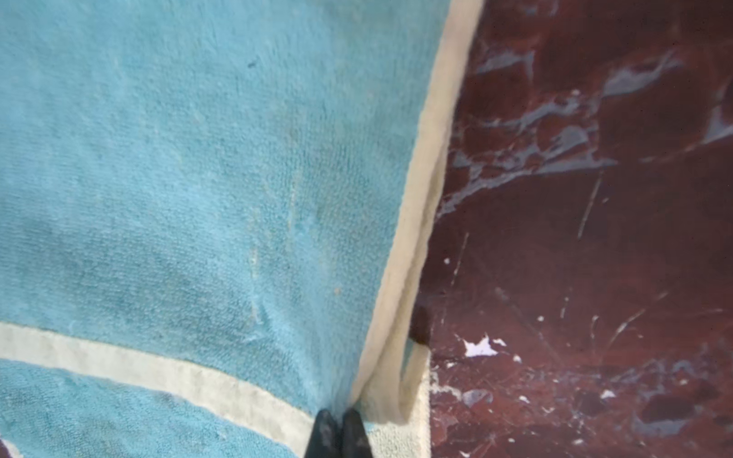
the spot at (x=544, y=160) distance from viewpoint (mm)	103
the spot at (x=44, y=59) z distance from camera (mm)	85
range to the spot at (x=687, y=222) (mm)	107
greater camera distance (the spot at (x=519, y=337), the spot at (x=227, y=226))	spot at (x=519, y=337)
the spot at (x=227, y=226) ↔ the spot at (x=592, y=151) distance (mm)	115
distance from the spot at (x=607, y=124) to the spot at (x=519, y=337) (mm)	72
